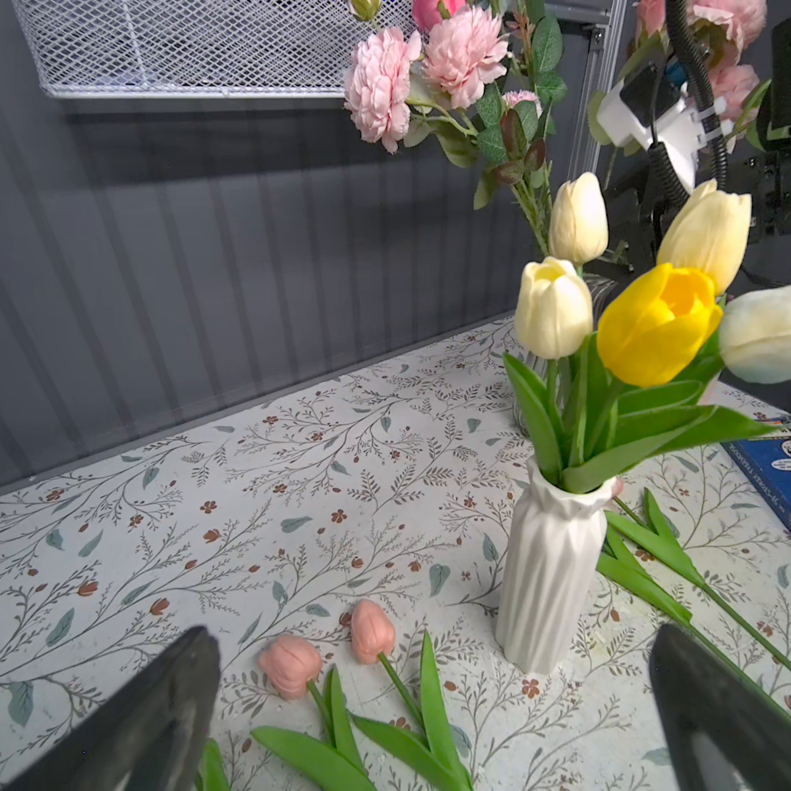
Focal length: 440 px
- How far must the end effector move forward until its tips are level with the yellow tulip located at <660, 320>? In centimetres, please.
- ~7.7 centimetres
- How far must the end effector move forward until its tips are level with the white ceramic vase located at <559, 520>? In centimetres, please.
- ~14.5 centimetres
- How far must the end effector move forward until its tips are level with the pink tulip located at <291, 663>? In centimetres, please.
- ~14.4 centimetres
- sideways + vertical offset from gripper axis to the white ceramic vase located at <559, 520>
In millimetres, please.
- 78 millimetres right, 97 millimetres down
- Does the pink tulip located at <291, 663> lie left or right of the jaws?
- left
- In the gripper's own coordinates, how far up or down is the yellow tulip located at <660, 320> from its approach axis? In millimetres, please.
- 43 millimetres up
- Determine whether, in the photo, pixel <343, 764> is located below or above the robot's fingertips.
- below
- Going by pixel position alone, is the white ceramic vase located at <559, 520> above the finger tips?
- yes
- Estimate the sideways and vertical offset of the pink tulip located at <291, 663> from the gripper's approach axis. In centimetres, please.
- 10.1 centimetres left, 22.2 centimetres down
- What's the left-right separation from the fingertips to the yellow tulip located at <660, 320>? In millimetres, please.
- 75 millimetres right
